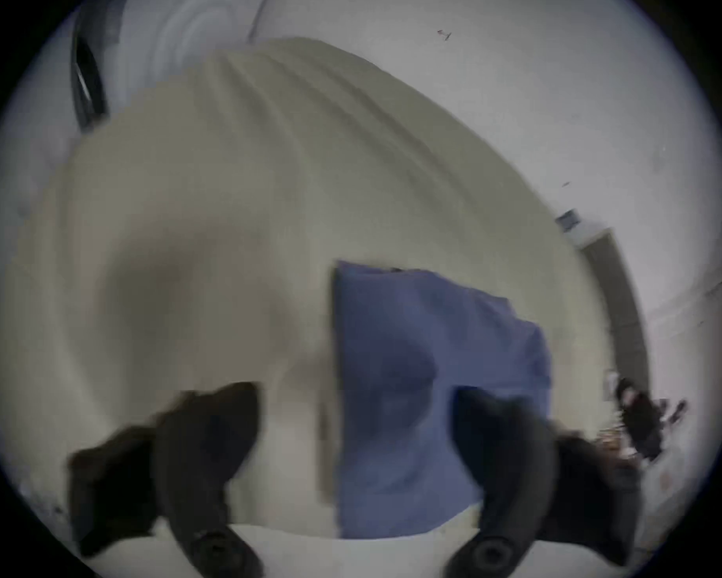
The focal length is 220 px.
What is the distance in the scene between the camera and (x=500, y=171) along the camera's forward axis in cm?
52.2

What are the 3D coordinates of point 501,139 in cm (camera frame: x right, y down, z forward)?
(61.1, -64.8, 69.8)

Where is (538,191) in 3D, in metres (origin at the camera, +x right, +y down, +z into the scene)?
(0.944, -0.517, 0.868)

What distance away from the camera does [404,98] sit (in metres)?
0.416

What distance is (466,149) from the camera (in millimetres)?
437

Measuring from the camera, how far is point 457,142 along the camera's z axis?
0.422 metres

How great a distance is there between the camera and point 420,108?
17.33 inches

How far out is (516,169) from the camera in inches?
30.35

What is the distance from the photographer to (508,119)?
0.610 metres

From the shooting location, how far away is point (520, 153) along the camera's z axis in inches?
28.63

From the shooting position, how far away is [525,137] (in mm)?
649

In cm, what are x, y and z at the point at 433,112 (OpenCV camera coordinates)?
(20.6, -49.9, 48.2)
